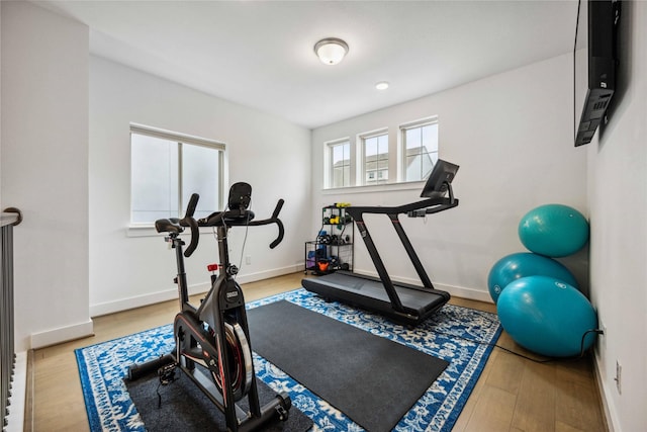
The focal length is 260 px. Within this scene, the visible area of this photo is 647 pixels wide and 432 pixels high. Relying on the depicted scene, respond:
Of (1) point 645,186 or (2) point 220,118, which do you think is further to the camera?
(2) point 220,118

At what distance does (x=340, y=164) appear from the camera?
4934 millimetres

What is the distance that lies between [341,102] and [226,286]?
3.44m

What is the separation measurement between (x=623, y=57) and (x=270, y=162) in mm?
3978

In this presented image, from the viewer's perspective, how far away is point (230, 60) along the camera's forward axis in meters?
2.82

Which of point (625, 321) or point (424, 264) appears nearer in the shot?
point (625, 321)

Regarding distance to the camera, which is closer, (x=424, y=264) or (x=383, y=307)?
(x=383, y=307)

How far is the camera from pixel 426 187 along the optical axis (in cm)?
233

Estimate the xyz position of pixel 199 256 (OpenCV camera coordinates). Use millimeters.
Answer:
(-1690, 552, 3516)

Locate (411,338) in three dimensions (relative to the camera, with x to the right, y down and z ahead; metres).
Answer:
(0.77, 1.06, 2.23)

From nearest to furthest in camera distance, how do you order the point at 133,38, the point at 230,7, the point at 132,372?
the point at 132,372
the point at 230,7
the point at 133,38

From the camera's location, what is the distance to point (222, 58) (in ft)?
9.13

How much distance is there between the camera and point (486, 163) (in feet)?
10.4

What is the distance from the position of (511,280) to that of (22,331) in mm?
4157

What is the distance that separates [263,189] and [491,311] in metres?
3.53

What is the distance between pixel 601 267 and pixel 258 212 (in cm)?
385

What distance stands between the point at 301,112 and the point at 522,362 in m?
4.13

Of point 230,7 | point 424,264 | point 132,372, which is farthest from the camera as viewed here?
point 424,264

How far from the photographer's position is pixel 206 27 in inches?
91.6

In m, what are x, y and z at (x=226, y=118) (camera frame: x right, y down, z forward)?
(-1.44, -1.45, 3.84)

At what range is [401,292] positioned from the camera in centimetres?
287

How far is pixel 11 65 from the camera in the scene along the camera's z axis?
2008 millimetres

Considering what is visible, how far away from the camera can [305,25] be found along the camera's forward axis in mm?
2283
